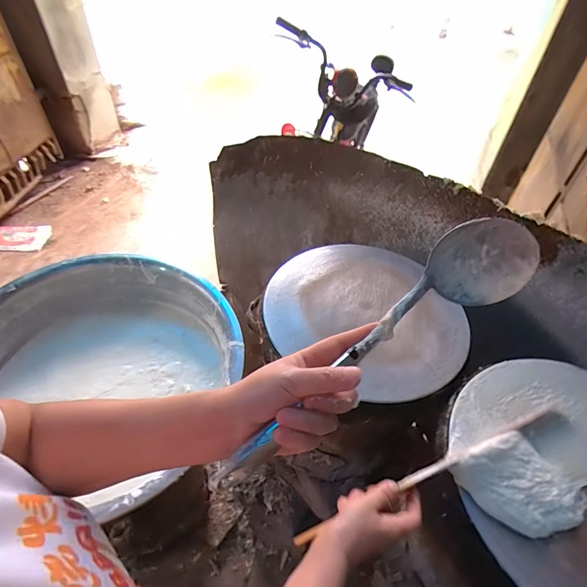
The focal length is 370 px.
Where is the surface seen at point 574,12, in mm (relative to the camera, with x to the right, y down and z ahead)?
(1180, -1180, 1567)

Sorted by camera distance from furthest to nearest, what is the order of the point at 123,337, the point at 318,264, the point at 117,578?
the point at 123,337, the point at 318,264, the point at 117,578

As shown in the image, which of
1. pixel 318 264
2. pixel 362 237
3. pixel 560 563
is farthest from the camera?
pixel 362 237

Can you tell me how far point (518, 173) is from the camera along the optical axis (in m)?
2.05

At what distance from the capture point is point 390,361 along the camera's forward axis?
0.62m

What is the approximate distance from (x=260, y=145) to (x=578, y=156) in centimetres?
113.0

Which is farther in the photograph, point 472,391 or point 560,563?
point 472,391

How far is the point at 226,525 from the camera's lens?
3.889ft

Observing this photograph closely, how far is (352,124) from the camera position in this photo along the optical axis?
6.898ft

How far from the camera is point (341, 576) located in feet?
1.22

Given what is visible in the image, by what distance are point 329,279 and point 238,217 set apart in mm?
458

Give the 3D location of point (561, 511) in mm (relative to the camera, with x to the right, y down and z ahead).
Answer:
(328, 267, 457)

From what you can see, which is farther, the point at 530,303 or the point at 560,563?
the point at 530,303

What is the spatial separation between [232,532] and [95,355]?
739 millimetres

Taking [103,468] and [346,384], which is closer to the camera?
[346,384]

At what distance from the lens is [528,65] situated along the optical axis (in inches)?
71.20

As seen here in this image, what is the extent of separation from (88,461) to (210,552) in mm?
1087

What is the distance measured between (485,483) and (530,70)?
81.02 inches

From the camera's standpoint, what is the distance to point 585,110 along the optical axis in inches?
55.95

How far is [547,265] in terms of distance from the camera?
73.7 cm

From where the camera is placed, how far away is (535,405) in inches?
22.47

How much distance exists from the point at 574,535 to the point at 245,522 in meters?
0.99

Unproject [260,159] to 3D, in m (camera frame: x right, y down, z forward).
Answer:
(-0.086, -0.348, 0.969)
